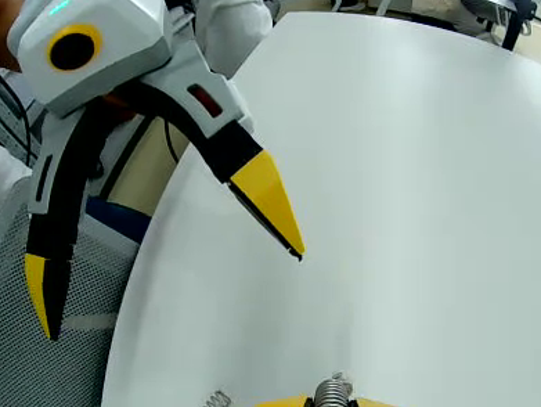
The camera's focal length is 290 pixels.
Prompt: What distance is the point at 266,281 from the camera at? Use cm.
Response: Its depth is about 24.4 centimeters.

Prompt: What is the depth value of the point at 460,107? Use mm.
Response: The camera is 321 millimeters from the point at 460,107.

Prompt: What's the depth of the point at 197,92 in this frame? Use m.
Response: The depth is 0.137 meters.

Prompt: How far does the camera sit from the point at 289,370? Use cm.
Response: 20.1 centimeters from the camera.

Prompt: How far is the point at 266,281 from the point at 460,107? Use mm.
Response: Approximately 331 millimeters.

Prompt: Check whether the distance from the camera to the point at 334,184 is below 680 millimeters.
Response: Yes.

